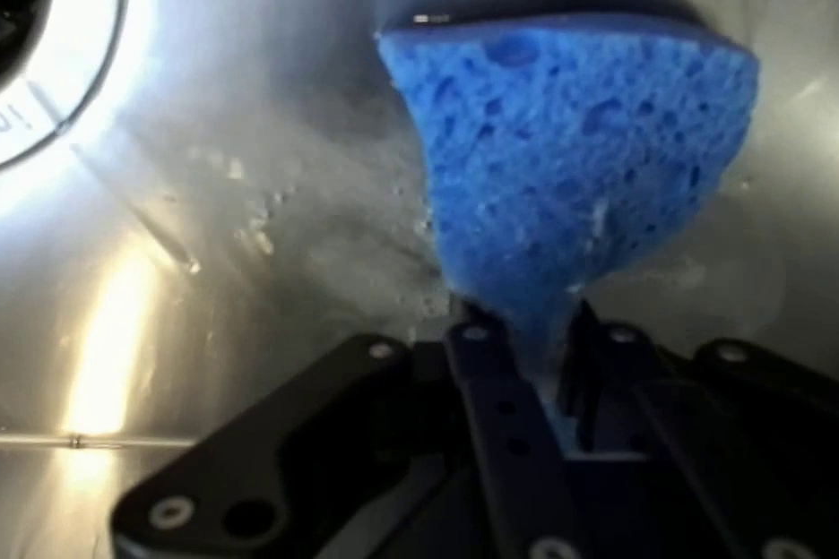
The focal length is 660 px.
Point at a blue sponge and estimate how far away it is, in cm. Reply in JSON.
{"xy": [582, 109], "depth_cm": 12.5}
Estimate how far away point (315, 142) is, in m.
0.149
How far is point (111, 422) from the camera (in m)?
0.188
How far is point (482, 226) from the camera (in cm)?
13.7
